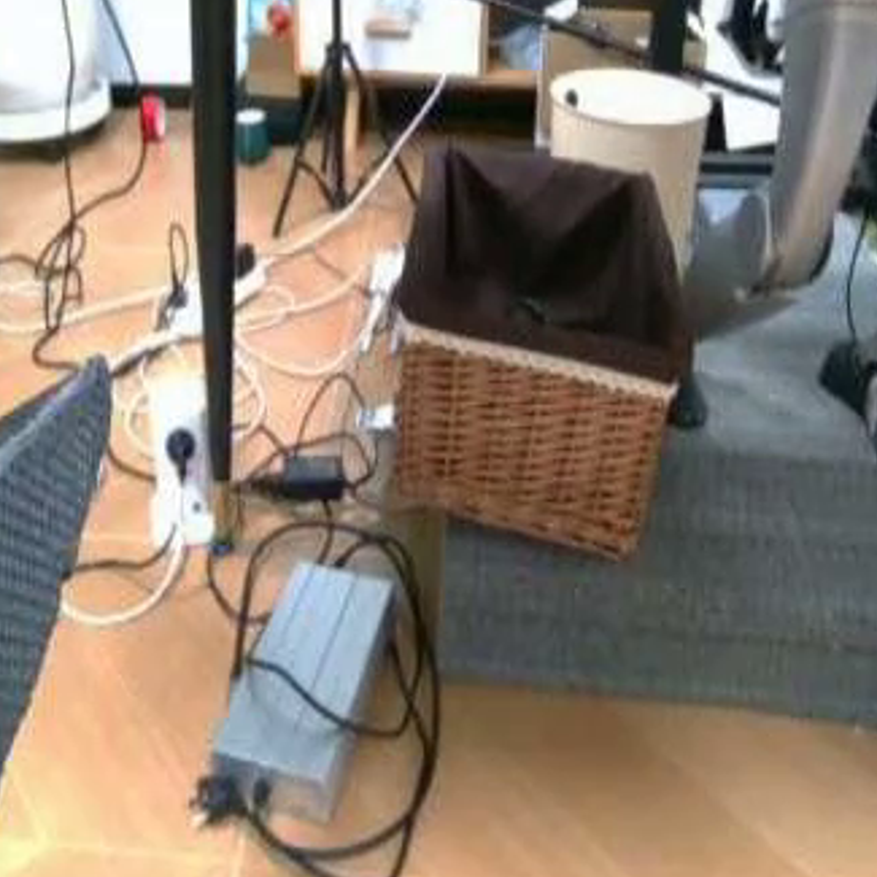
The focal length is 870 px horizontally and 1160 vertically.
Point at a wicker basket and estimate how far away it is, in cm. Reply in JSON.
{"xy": [538, 376], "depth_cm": 95.6}
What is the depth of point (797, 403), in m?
1.281
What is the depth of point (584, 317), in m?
1.340
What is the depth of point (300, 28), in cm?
233.6
